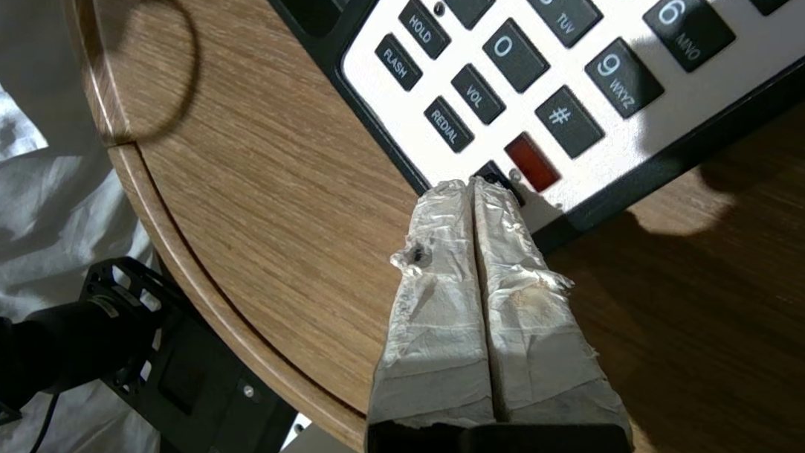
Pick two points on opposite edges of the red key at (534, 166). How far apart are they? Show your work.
True span ≈ 1.5 cm
Endpoints: (514, 140), (549, 186)
Span in the image = √((549 - 514)² + (186 - 140)²) = 58 px
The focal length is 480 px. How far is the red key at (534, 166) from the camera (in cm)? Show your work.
Depth = focal length × true span / span in the image = 480 × 1.5 / 58 = 12.4 cm
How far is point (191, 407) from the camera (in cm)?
52.0
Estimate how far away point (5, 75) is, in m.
0.464
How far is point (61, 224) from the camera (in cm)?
61.1
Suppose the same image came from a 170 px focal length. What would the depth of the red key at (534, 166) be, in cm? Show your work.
Depth = focal length × true span / span in the image = 170 × 1.5 / 58 = 4.4 cm
